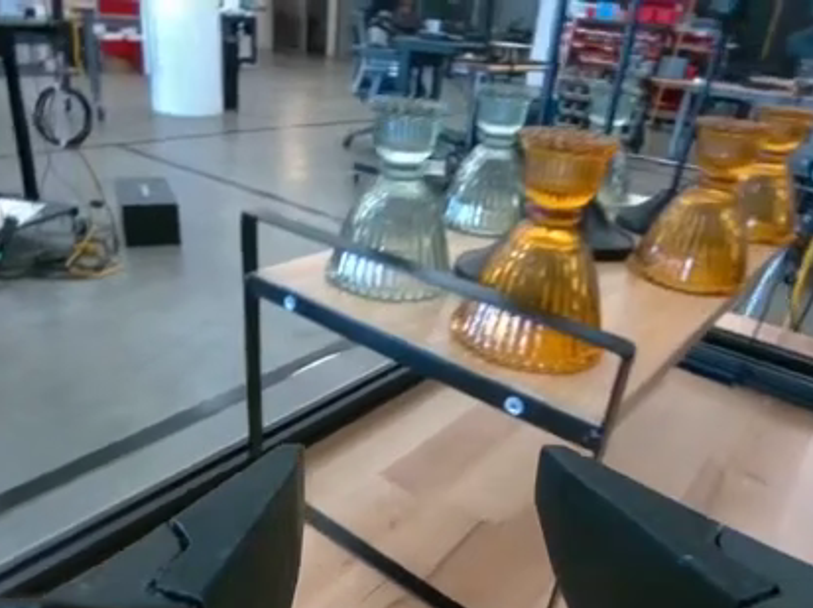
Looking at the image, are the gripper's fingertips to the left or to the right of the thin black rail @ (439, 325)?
left
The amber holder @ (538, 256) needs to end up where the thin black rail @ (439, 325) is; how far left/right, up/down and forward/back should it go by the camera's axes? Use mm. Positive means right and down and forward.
[-39, 28, 30]
